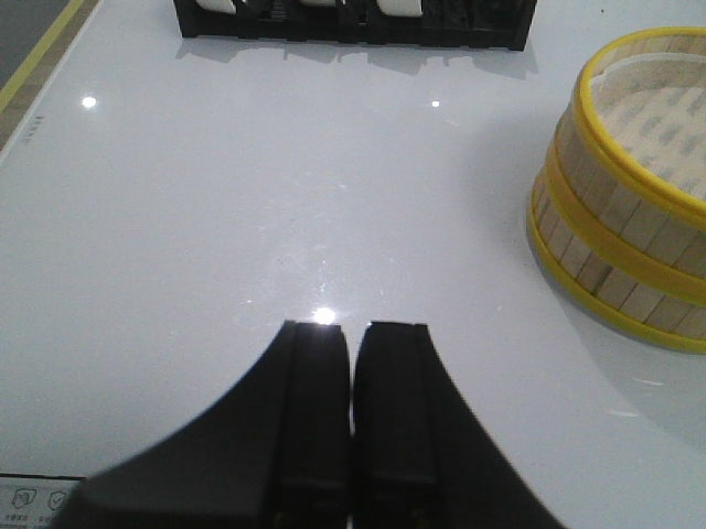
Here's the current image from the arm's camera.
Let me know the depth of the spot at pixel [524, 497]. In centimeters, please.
Somewhere near 7.0 centimeters.
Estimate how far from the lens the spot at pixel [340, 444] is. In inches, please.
I'd say 3.1 inches.
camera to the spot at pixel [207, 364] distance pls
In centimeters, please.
Maybe 37.7 centimeters.
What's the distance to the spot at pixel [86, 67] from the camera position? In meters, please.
That's 0.600 meters.
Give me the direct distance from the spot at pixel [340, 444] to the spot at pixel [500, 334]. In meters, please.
It's about 0.338 meters.
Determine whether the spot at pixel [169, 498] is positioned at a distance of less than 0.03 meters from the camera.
nope
